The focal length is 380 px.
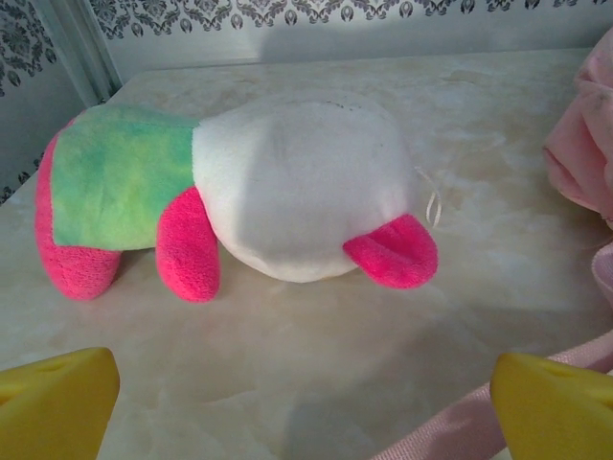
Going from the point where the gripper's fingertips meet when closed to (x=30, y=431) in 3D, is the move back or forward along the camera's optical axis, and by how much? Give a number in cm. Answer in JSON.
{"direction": "back", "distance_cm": 2.7}

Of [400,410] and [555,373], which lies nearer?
[555,373]

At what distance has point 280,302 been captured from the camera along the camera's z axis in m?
0.195

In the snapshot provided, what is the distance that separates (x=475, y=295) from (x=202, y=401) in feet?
0.452

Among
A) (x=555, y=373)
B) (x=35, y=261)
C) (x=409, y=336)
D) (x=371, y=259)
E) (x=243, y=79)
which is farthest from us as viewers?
(x=243, y=79)

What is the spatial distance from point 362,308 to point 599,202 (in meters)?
0.124

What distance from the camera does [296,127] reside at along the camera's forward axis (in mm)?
166

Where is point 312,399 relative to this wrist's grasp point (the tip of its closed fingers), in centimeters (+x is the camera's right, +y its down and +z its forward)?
(0.5, 3.6, 6.5)

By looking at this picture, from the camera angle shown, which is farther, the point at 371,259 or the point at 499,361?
the point at 371,259

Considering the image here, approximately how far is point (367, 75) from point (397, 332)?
0.949 feet

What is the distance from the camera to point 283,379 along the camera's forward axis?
0.166m

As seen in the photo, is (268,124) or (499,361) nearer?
(499,361)

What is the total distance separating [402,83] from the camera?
0.356 meters

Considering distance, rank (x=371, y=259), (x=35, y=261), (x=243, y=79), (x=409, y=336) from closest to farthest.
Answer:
(x=371, y=259)
(x=409, y=336)
(x=35, y=261)
(x=243, y=79)

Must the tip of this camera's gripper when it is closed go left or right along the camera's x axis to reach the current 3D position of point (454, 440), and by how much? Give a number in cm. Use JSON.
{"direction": "right", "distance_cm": 5.3}

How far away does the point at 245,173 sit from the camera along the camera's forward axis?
0.523 feet

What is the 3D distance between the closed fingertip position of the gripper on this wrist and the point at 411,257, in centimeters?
7.6

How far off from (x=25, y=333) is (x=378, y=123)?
0.210m

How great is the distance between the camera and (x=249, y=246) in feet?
0.524

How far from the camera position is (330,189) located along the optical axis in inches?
6.12

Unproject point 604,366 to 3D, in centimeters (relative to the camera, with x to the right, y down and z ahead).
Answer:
(11.5, 5.0, 14.0)

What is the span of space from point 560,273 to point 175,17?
43.7cm

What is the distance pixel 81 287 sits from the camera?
19.4 centimetres

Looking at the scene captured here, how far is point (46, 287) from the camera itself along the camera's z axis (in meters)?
0.219

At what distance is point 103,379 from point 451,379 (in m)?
0.133

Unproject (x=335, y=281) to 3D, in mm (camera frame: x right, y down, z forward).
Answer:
(19, 26, 201)

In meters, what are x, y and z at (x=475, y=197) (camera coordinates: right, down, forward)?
(0.110, -0.022, 0.235)
